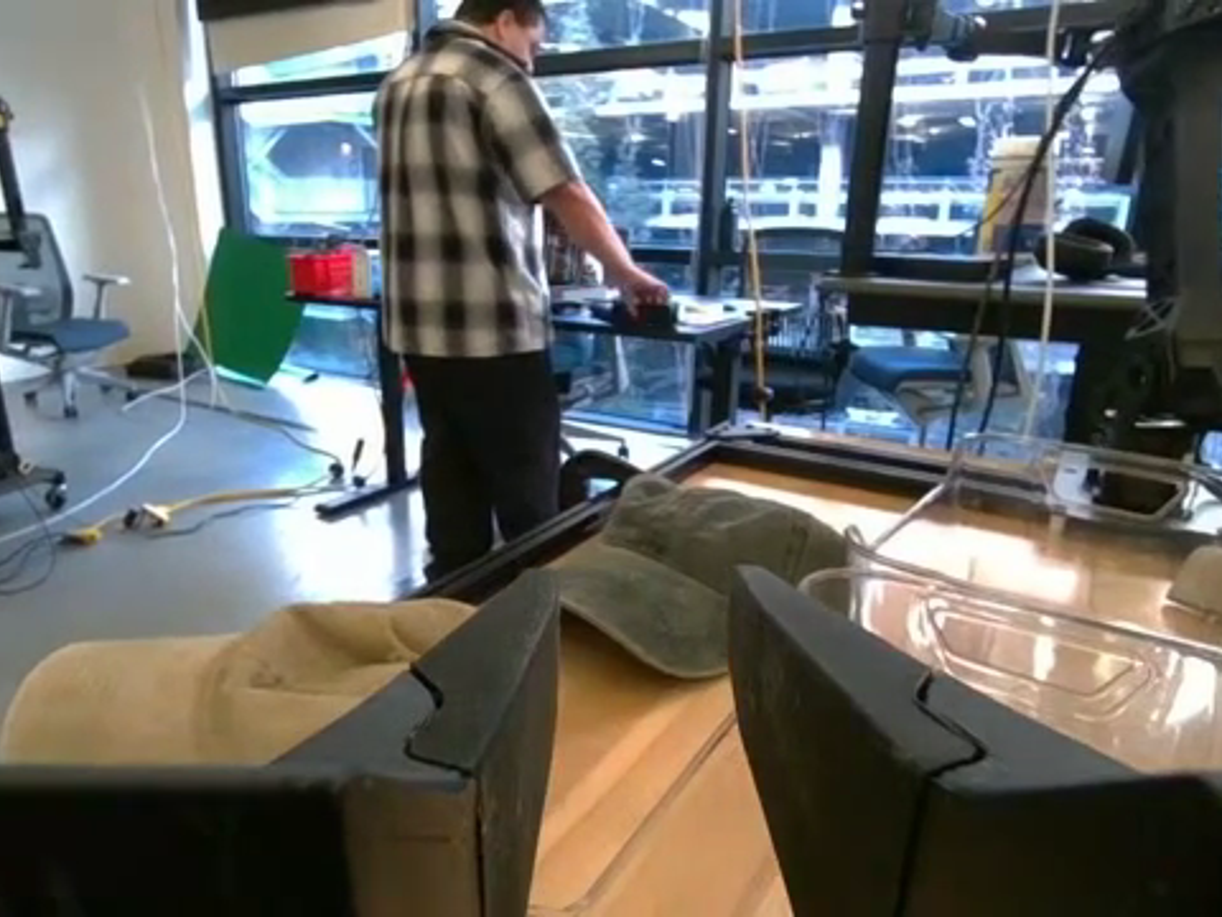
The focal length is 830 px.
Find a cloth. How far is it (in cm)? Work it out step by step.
Position in the image: (472, 149)
Opposite edges: (383, 193), (561, 185)
Span in pixels = √((561 − 383)² + (193 − 185)²) = 178 px
True span ≈ 31.9 cm
Depth = focal length × true span ÷ span in pixels = 830 × 31.9 ÷ 178 = 148.7 cm
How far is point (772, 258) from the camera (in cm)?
354.0
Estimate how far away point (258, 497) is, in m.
3.15
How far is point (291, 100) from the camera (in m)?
4.34
